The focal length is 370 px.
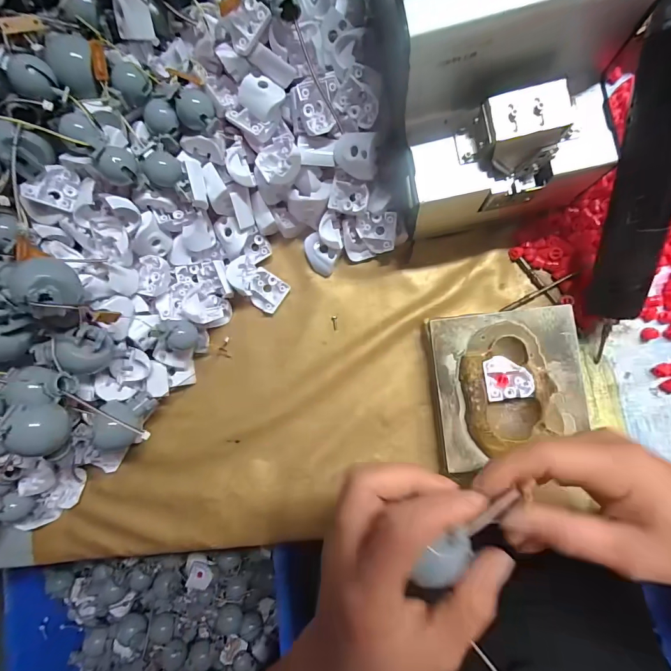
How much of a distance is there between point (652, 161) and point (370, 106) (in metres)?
0.179

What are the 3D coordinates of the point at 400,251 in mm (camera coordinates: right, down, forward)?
(55, -72, 315)

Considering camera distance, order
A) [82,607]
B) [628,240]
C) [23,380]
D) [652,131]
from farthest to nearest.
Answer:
[82,607], [23,380], [628,240], [652,131]

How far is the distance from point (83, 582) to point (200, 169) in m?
0.680

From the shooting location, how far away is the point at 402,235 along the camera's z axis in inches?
11.71

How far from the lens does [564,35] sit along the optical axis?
0.688 ft

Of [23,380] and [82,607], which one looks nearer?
[23,380]

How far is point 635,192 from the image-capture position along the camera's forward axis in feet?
0.755

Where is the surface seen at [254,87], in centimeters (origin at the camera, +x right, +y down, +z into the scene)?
(-5.9, -18.3, 27.1)

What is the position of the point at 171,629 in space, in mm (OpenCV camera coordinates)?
(-241, 432, 541)

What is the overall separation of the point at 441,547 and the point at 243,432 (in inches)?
8.18

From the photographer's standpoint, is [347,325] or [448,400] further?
[347,325]

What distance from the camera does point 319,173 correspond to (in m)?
0.295

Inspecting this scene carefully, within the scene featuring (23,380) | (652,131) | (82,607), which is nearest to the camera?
(652,131)

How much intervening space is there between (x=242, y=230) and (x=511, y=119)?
20.6cm

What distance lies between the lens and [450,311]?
30.6 cm

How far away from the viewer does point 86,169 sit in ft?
0.875

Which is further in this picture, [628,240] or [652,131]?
[628,240]

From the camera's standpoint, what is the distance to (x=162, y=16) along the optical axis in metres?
0.262

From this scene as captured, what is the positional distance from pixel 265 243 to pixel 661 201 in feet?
0.917

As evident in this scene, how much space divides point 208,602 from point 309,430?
1.387ft

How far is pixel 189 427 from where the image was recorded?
331 mm

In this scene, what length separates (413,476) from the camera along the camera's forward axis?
0.173m
